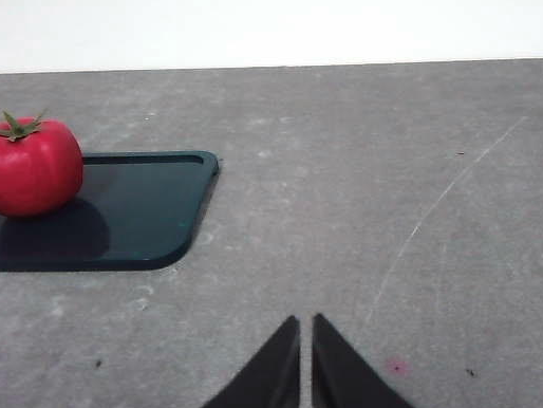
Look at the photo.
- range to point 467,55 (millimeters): 664
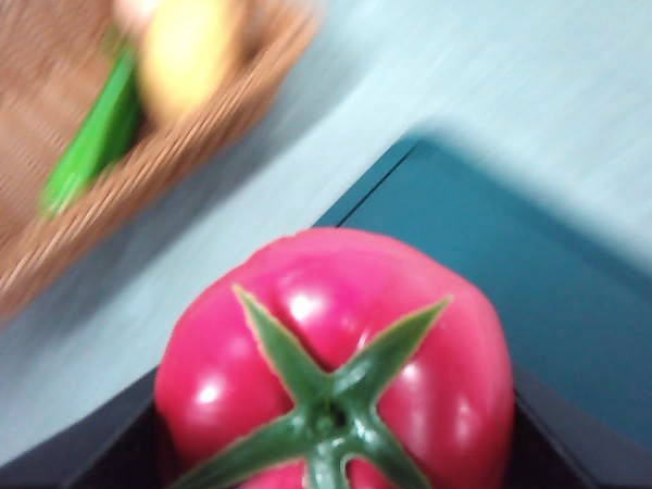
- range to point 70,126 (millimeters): 343
